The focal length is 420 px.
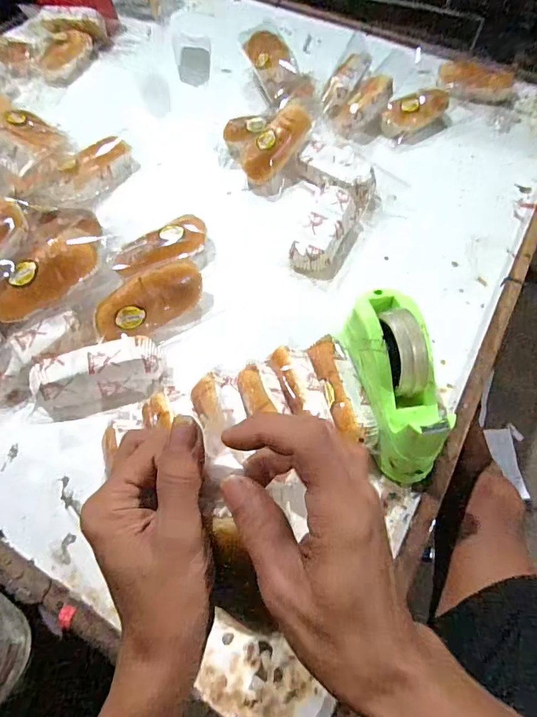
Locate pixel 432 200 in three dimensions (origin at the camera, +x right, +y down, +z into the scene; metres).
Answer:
(0.281, -0.270, 0.715)

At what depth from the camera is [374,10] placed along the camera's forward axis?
0.973 meters

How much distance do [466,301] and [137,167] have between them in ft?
1.885

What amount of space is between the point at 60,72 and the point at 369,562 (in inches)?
41.01

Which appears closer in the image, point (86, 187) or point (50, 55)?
point (86, 187)

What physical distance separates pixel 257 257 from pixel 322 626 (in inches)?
20.67

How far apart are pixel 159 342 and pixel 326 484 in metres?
0.398

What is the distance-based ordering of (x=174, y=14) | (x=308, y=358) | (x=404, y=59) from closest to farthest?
(x=308, y=358) → (x=404, y=59) → (x=174, y=14)

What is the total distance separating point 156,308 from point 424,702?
0.465 metres

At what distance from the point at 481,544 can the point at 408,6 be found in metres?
1.144

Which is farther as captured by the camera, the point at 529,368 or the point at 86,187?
the point at 529,368

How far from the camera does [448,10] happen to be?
3.161ft

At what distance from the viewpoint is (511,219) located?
679mm

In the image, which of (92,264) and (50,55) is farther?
(50,55)

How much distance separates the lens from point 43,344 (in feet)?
1.661

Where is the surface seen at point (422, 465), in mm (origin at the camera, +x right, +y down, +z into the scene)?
(162, 113, 440)

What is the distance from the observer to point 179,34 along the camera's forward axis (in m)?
0.943

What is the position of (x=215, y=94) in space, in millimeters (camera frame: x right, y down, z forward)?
(-106, -527, 836)

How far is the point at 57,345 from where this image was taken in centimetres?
51.3

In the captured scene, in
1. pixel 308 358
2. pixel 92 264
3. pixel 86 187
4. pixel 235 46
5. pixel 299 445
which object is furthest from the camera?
pixel 235 46

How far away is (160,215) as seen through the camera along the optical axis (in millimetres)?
649

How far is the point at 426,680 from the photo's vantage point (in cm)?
18.1

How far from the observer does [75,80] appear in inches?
33.33
